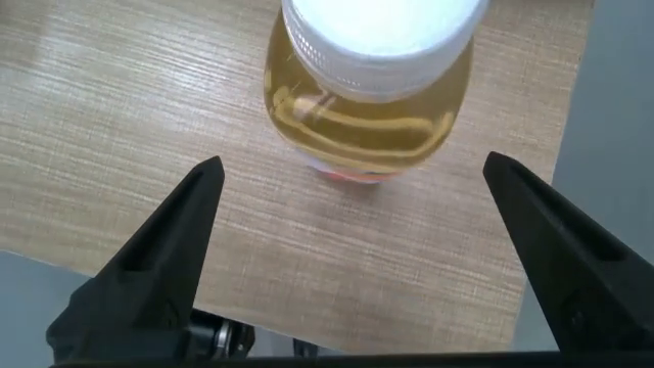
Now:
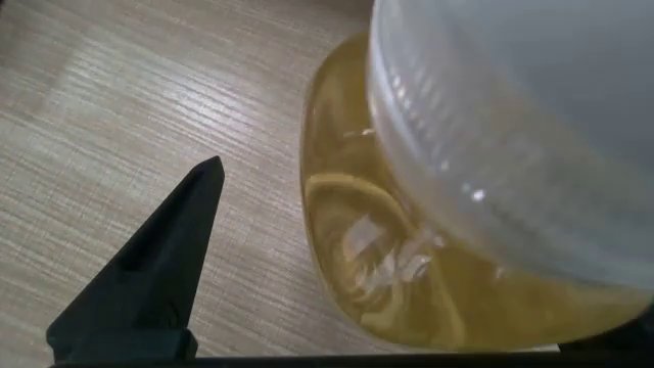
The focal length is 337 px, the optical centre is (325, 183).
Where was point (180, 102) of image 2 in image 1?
[151, 32]
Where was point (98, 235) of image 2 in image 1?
[107, 150]
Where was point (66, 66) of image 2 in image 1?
[47, 14]
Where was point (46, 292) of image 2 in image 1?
[77, 199]
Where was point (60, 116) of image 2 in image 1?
[53, 58]
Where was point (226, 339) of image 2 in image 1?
[221, 213]
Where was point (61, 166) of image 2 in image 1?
[64, 100]
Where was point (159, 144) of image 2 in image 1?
[141, 70]
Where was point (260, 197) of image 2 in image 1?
[230, 102]
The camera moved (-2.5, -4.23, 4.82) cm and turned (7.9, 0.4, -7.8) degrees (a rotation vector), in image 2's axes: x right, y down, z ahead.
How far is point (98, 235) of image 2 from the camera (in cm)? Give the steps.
Same point in image 1: (107, 150)
Lens distortion: small
With the camera's turn undone = (107, 150) rotated by (-7.9, -0.4, 7.8) degrees = (109, 167)
Disparity in y = 167 − 235 = -68 px
Pixels from centre = 167 − 183 = -16 px
Depth = (focal length × move down − pixels from centre × move ahead) ÷ disparity = (337 × (-4.23) − (-16) × 4.82) ÷ (-68) = (-1425.51 − (-77.12)) ÷ (-68) = -1348.39 ÷ (-68) = 19.8 cm
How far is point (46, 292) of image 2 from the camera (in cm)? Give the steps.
Same point in image 1: (77, 199)
Lens distortion: small
With the camera's turn undone = (77, 199) rotated by (-7.9, -0.4, 7.8) degrees = (68, 211)
Disparity in y = 211 − 292 = -81 px
Pixels from centre = 211 − 183 = 28 px
Depth = (focal length × move down − pixels from centre × move ahead) ÷ disparity = (337 × (-4.23) − 28 × 4.82) ÷ (-81) = (-1425.51 − 134.96) ÷ (-81) = -1560.47 ÷ (-81) = 19.3 cm
